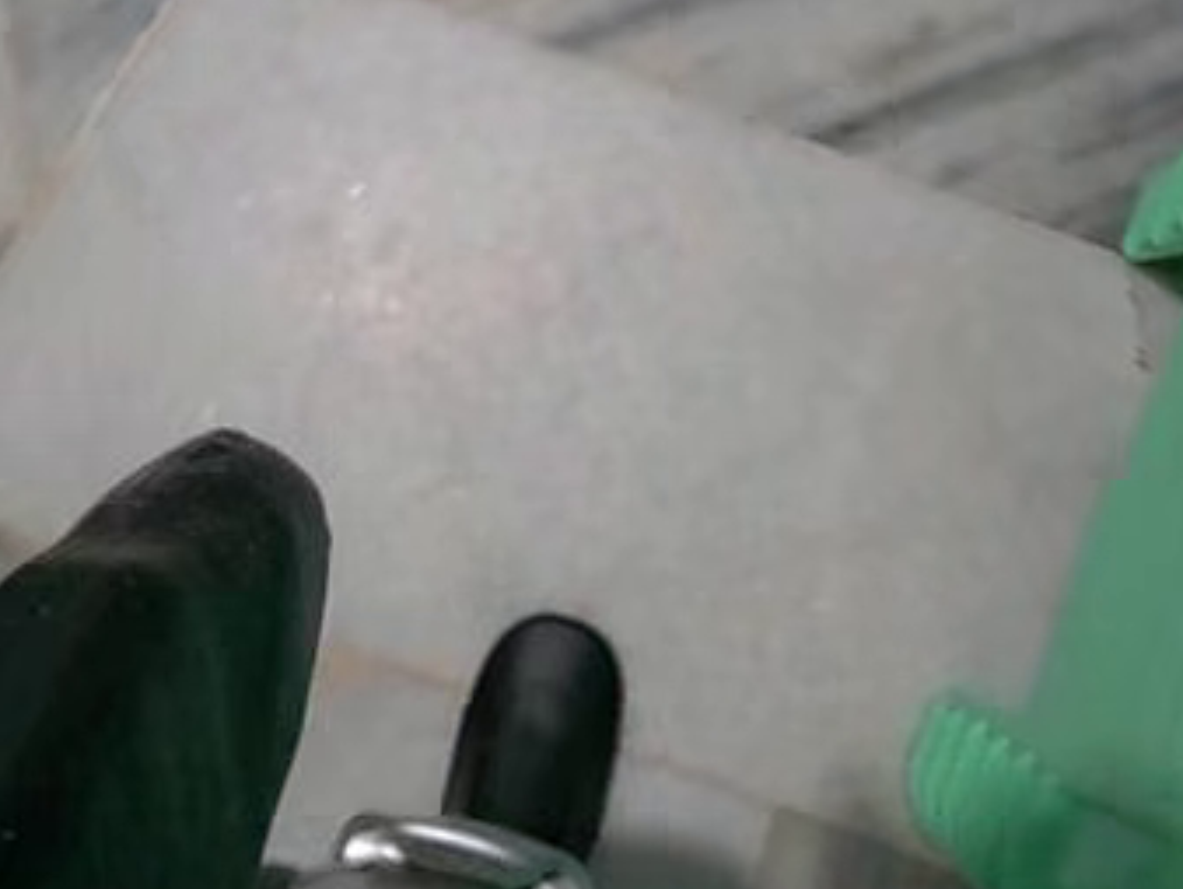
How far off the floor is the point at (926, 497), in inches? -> 0.0
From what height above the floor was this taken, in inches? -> 26.0
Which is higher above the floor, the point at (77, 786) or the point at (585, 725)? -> point at (77, 786)
